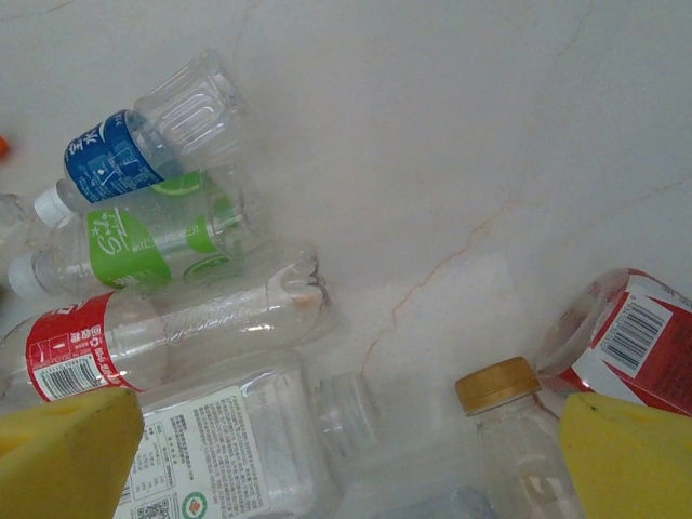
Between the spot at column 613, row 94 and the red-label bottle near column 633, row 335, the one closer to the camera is the red-label bottle near column 633, row 335.
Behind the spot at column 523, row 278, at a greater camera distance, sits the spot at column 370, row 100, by 0.052 m.
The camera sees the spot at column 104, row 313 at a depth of 0.230 m.
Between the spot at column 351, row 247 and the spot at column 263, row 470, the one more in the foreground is the spot at column 263, row 470.
